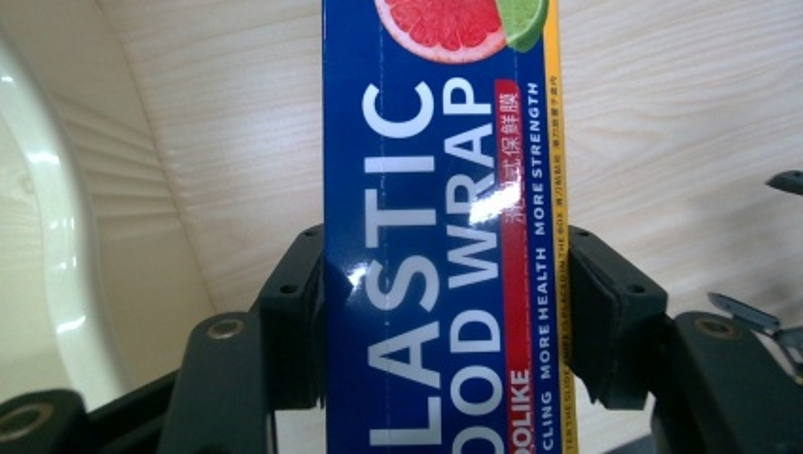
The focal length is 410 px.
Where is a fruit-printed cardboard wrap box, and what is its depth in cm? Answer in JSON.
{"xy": [449, 381], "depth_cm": 8.1}
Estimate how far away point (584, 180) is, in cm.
31.1
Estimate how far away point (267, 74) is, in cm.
25.3
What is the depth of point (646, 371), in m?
0.074
